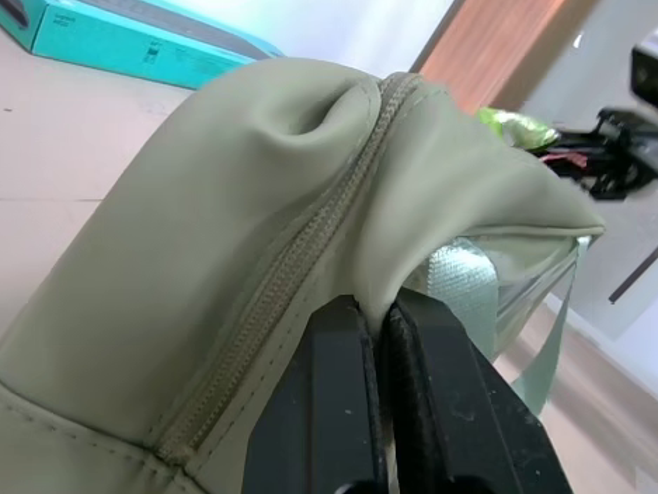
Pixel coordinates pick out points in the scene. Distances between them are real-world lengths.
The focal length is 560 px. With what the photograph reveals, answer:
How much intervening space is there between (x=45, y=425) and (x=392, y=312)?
0.240ft

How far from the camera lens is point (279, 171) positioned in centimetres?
10.4

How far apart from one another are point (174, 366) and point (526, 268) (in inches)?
3.30

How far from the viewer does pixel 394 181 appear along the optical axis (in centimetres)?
10.4

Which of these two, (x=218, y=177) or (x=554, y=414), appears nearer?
(x=218, y=177)

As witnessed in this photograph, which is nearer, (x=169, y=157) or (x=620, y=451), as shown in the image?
(x=169, y=157)

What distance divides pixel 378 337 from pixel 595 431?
455 mm

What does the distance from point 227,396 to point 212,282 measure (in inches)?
0.91

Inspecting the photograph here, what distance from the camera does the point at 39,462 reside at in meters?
0.11

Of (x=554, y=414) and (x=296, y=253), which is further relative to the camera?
(x=554, y=414)

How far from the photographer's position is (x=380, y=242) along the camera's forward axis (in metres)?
0.10

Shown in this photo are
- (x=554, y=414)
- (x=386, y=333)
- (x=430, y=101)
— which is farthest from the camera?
(x=554, y=414)

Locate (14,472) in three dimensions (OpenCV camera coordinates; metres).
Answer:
(-0.063, 0.045, 0.108)

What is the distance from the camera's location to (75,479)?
0.11 meters

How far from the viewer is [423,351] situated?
0.07 metres

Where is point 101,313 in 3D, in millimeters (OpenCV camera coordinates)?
(-44, 13, 106)

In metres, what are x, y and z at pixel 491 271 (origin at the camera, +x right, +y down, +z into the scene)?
(0.033, 0.005, 0.112)

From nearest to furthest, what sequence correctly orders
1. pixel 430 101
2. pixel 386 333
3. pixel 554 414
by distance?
pixel 386 333
pixel 430 101
pixel 554 414

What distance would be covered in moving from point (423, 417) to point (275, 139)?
0.06 meters

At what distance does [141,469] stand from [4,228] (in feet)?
0.61

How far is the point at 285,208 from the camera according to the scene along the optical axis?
10.7 cm

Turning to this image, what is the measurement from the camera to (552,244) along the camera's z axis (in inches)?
5.42

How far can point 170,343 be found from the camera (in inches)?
4.25
